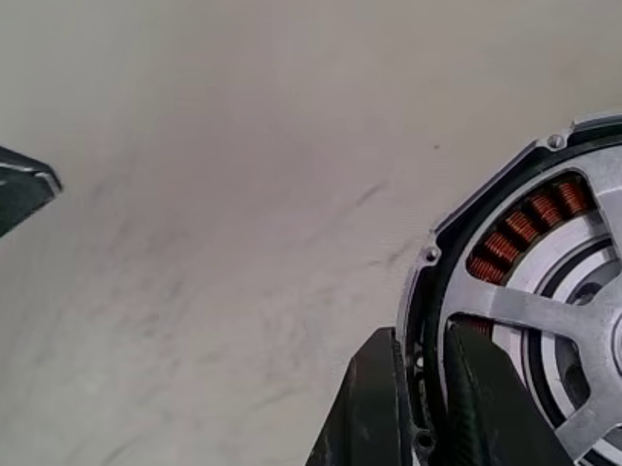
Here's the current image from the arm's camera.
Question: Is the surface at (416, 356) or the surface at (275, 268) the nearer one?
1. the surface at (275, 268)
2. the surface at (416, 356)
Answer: 2

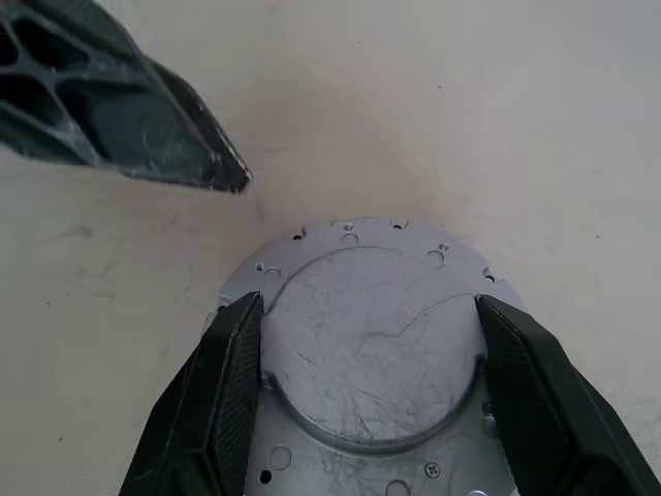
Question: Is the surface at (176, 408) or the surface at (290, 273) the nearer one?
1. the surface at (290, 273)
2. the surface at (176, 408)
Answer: 2

